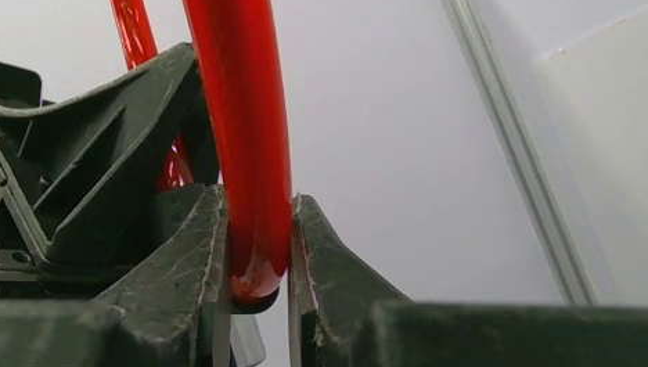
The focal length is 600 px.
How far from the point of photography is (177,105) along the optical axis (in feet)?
0.60

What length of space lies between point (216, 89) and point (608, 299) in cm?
85.4

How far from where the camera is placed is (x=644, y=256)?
2.522ft

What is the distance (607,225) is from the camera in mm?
800

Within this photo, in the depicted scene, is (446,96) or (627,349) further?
(446,96)

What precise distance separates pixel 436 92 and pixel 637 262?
327 mm

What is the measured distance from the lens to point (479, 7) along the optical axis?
34.01 inches

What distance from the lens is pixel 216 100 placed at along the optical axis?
0.10 m

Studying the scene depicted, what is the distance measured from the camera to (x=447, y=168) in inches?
32.43

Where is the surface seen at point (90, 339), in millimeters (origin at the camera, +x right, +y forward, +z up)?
(-14, 36, -10)

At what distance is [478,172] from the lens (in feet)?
2.76

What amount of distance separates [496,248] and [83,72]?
574 mm

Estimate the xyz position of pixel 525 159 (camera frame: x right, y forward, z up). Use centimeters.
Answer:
(27.8, 85.7, 3.4)

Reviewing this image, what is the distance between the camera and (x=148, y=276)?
0.09 metres

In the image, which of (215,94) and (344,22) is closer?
(215,94)

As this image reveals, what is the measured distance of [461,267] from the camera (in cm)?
80.6

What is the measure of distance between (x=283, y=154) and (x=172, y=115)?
87 mm

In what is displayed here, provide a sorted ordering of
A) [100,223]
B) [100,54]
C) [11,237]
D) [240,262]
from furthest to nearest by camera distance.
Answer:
[100,54] → [11,237] → [100,223] → [240,262]

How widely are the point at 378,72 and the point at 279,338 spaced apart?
1.202 ft

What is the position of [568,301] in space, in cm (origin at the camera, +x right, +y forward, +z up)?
(33.1, 85.8, -15.9)

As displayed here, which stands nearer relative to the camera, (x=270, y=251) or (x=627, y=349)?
(x=627, y=349)

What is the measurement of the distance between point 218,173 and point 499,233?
2.265 ft

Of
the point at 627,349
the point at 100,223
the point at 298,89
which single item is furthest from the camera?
the point at 298,89
